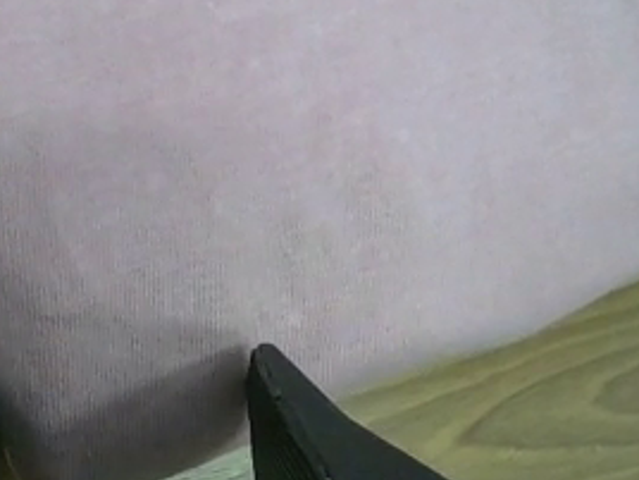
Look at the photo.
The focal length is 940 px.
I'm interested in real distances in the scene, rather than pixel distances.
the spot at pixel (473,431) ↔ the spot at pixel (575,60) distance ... 0.082 m
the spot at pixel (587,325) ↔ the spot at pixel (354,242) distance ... 0.091 m
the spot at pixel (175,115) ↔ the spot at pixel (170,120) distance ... 0.001 m
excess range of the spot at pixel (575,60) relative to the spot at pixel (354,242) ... 0.039 m
